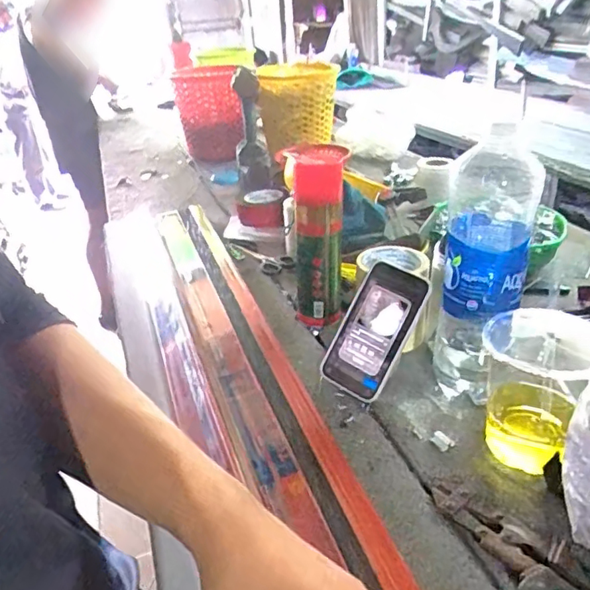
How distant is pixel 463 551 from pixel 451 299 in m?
0.240

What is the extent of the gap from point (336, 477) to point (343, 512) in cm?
4.4

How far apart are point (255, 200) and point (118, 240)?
0.916 ft

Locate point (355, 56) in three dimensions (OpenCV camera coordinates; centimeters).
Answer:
(26.0, -102.5, 228.5)

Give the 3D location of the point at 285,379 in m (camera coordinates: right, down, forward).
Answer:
(-0.012, 0.103, 0.647)

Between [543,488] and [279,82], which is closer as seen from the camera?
[543,488]

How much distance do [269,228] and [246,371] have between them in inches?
16.50

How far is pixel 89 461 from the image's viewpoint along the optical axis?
0.340 metres

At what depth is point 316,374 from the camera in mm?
664

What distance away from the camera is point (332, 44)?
2.376m

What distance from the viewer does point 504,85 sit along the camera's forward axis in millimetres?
2069

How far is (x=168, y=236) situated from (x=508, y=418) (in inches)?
28.16

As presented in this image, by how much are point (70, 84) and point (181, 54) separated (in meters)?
0.644

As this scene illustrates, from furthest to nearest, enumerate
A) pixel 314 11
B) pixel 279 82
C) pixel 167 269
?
pixel 314 11 → pixel 279 82 → pixel 167 269

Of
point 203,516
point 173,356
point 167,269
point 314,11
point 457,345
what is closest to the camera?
point 203,516

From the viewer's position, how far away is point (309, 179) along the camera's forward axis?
0.665 m

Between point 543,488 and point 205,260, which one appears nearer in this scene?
point 543,488

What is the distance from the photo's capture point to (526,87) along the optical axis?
202.5cm

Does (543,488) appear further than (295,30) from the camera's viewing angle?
No

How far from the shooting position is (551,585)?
41.4 cm

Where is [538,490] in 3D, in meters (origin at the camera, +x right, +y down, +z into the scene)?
(0.230, 0.185, 0.503)

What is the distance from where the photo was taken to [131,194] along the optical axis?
1.304m

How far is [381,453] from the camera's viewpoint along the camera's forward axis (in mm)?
560
